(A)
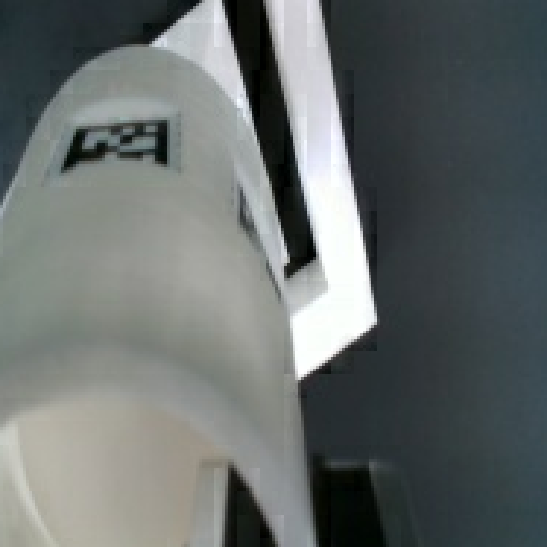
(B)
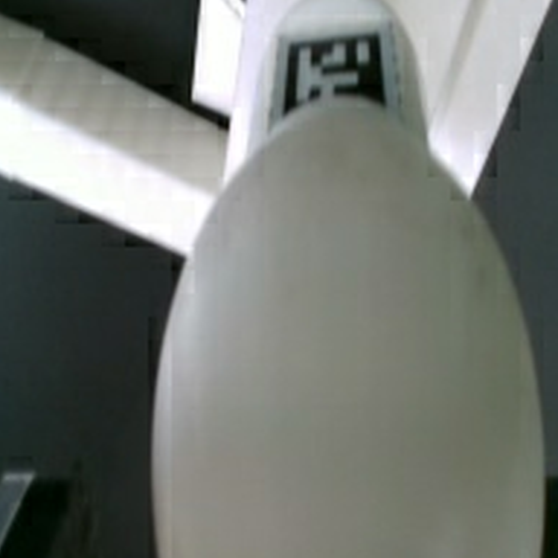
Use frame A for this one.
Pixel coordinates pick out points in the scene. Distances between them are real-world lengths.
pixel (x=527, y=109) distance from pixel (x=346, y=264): 0.117 m
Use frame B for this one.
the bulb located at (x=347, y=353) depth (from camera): 0.066 m
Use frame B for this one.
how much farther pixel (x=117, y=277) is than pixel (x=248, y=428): 0.171 m
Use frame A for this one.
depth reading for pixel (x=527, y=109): 0.256 m
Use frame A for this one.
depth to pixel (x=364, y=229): 0.256 m
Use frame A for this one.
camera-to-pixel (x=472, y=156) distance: 0.257 m
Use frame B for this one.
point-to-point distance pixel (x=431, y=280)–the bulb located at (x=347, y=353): 0.015 m
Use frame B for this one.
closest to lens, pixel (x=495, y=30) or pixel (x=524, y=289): Pixel (x=495, y=30)
